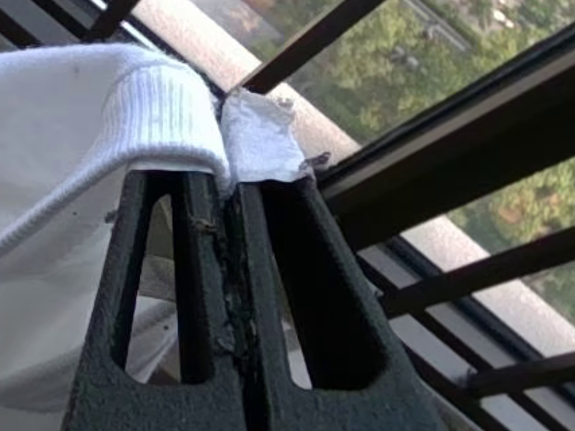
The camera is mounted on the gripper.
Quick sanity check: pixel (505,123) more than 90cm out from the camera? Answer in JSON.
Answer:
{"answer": false}
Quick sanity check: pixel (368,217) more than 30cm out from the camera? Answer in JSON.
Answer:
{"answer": true}
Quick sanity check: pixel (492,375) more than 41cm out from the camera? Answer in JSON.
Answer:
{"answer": true}
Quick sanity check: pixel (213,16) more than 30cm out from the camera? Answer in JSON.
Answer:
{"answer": true}
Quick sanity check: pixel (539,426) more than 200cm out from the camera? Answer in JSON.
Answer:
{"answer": false}
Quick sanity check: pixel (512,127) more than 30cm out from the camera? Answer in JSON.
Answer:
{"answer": true}
